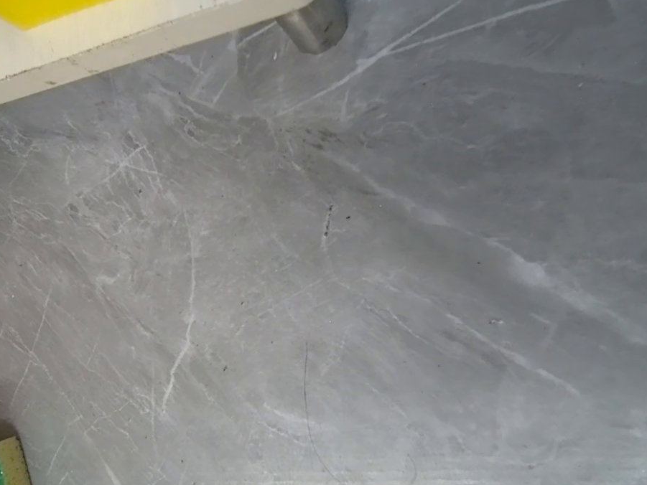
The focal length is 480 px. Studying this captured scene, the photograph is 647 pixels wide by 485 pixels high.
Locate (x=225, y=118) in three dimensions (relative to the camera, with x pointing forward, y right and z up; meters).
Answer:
(0.234, -0.048, 0.056)

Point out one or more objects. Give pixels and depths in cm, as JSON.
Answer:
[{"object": "floor", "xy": [426, 234], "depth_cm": 20.4}]

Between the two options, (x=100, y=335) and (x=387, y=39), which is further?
(x=100, y=335)

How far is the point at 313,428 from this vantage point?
0.214 m

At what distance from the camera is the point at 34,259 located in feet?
0.879

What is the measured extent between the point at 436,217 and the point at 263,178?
8.0cm

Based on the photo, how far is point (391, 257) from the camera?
0.680 ft

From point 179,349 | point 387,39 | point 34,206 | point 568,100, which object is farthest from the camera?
point 34,206

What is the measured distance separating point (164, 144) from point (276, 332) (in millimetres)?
107

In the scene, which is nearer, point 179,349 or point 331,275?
point 331,275

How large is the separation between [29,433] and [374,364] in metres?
0.212

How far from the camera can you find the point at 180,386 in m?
0.235

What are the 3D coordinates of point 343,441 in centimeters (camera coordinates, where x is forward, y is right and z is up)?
(20.9, 0.8, -8.2)

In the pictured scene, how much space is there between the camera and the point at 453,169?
0.662ft

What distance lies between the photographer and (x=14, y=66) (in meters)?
0.191

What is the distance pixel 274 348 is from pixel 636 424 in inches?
5.54

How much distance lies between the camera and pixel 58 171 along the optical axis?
10.41 inches

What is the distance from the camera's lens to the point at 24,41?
0.620 feet
